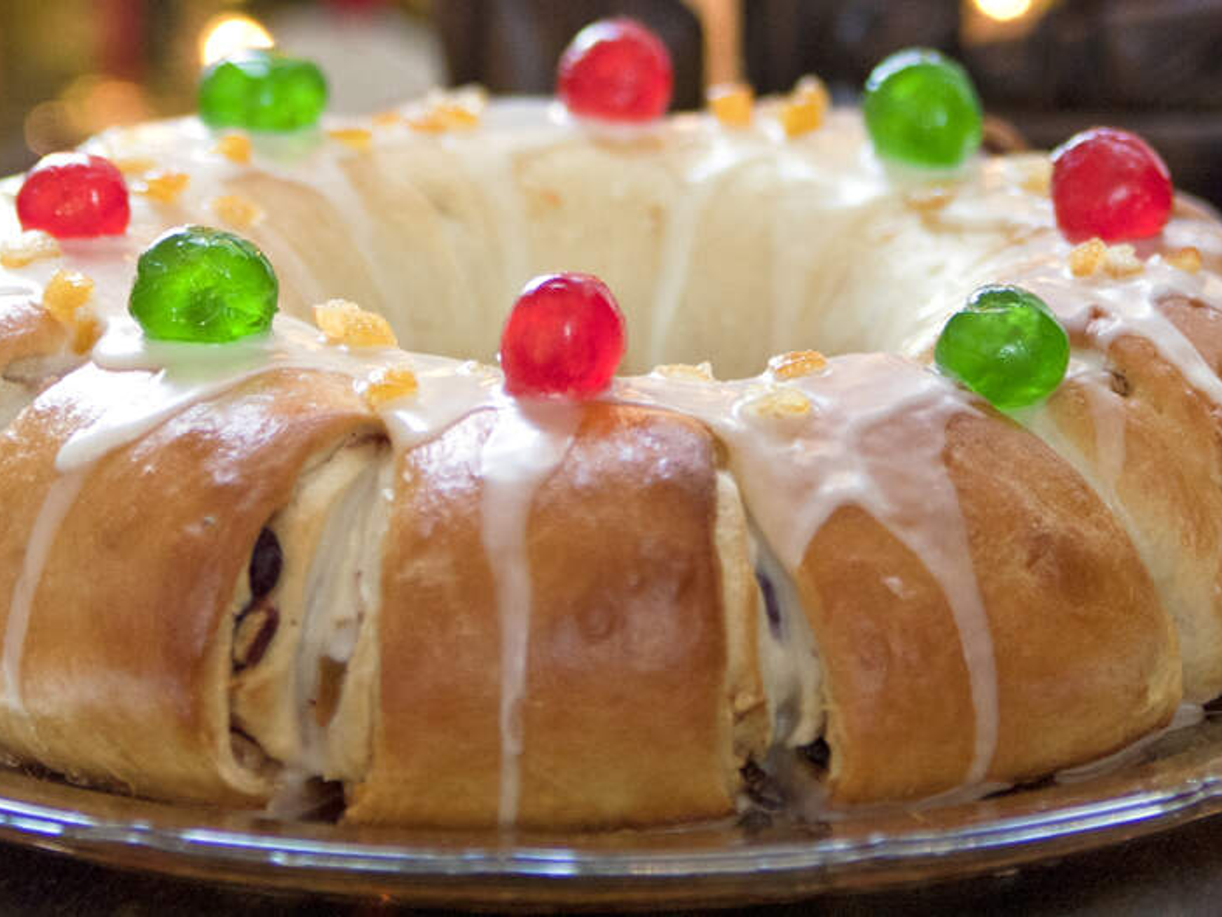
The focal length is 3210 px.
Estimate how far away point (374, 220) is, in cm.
64.3
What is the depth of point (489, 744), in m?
0.468
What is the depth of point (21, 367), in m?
0.524
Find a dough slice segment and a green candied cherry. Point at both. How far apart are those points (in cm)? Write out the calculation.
Dough slice segment: at (121, 582), depth ≈ 47.9 cm
Green candied cherry: at (203, 287), depth ≈ 51.2 cm
Offset in the image plane ≈ 4.6 cm
Depth offset = 51.2 - 47.9 = 3.3 cm
Total distance = sqrt(offset in the image plane^2 + depth offset^2) = sqrt(4.6^2 + 3.3^2) = 5.7 cm
